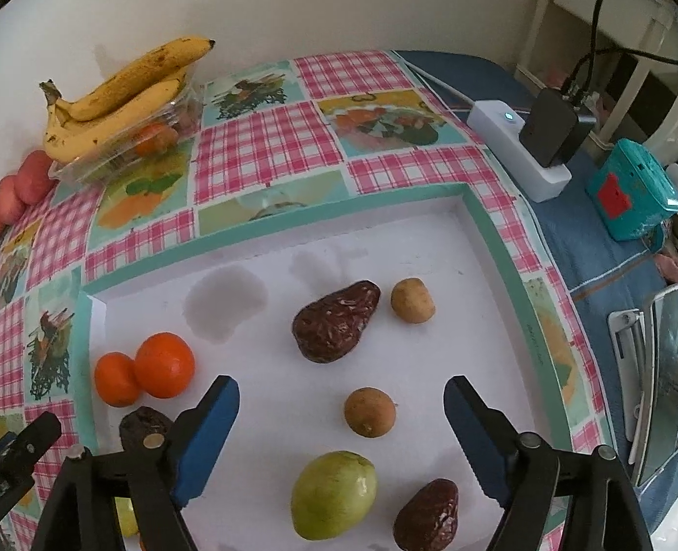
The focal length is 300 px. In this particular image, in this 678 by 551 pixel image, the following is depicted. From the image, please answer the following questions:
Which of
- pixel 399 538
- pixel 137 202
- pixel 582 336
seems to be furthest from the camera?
pixel 137 202

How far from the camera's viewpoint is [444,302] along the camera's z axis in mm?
178

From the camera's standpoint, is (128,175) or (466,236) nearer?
(466,236)

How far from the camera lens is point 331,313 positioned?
148 millimetres

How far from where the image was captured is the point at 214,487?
0.432 ft

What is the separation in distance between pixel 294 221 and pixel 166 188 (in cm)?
13.8

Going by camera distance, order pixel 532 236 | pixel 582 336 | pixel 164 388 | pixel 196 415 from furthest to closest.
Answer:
pixel 532 236 → pixel 582 336 → pixel 164 388 → pixel 196 415

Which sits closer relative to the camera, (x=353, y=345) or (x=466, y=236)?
(x=353, y=345)

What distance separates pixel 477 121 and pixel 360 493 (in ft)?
1.026

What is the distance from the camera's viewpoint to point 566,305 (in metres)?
0.178

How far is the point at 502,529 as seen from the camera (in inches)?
1.47

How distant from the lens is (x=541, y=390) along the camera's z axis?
139 millimetres

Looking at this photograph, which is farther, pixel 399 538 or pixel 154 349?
pixel 154 349

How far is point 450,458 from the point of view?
0.452ft

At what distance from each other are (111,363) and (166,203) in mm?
138

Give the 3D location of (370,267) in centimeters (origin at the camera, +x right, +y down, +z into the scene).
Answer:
(2.0, -0.5, 18.9)

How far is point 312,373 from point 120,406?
129mm

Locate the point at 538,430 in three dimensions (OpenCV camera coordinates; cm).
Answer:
(12.7, 9.4, 13.8)

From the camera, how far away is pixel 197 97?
245 mm

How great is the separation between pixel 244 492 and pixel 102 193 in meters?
0.309

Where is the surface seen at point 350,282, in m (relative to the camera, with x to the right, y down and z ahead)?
(0.007, 0.004, 0.185)

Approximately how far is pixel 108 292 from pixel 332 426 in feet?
0.606

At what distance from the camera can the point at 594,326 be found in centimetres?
16.9
